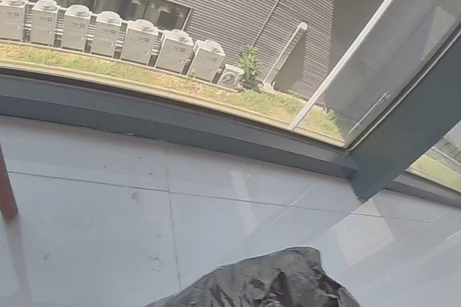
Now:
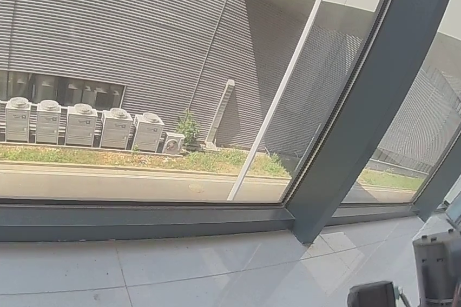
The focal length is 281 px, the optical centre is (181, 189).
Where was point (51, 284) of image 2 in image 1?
[87, 173]
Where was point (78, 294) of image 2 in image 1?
[114, 188]
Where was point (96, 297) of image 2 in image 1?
[134, 196]
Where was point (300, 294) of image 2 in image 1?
[346, 249]
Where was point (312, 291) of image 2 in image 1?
[359, 249]
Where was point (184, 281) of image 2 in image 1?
[232, 201]
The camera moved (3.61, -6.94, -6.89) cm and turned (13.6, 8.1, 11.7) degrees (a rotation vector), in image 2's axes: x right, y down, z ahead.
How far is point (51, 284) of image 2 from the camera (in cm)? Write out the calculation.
Match in image 1: (87, 173)
Lens distortion: too large to triangulate
Depth ≈ 53.8 cm
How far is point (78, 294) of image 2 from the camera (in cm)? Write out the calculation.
Match in image 1: (114, 188)
Lens distortion: too large to triangulate
Depth ≈ 54.5 cm
